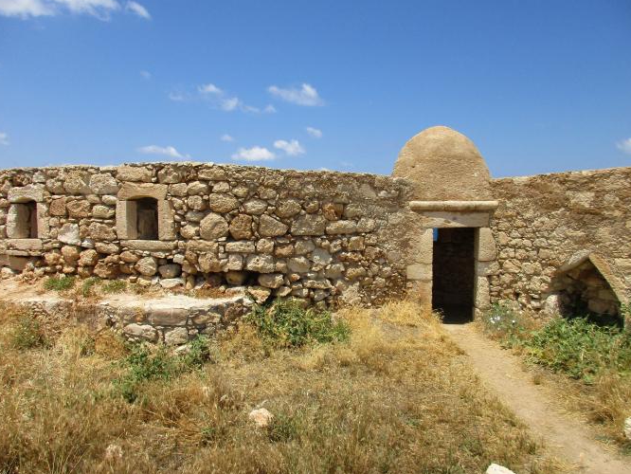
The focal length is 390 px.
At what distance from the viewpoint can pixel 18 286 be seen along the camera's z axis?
6.13 meters

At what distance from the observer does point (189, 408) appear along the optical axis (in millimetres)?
3576

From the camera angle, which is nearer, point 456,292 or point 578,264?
point 578,264

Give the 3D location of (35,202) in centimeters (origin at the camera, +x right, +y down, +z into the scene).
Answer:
(-461, -57, 656)

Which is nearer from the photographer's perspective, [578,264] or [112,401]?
[112,401]

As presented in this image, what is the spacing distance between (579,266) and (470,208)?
6.46 ft

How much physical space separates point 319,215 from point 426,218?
2073mm

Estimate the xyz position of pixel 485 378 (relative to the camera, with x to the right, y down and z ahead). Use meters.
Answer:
(2.08, 1.73, 4.83)

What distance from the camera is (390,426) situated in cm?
337

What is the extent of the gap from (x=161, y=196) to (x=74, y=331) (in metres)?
2.06

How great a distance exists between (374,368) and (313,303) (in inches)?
76.1

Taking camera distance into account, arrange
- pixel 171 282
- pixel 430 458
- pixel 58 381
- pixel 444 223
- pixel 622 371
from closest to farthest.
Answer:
pixel 430 458 → pixel 58 381 → pixel 622 371 → pixel 171 282 → pixel 444 223

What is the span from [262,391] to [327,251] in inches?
109

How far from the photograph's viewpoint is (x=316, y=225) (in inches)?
244

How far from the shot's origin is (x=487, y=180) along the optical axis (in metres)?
7.02

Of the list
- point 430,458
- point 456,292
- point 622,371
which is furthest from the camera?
point 456,292

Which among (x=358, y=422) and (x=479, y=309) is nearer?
(x=358, y=422)

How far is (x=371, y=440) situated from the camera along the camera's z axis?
3132 mm

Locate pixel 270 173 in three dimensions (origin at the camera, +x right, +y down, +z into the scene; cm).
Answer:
(-66, -93, 580)

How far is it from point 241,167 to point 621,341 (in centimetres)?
562

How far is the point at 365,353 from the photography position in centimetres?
486

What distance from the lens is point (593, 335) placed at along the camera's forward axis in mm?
5585

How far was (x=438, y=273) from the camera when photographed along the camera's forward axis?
401 inches
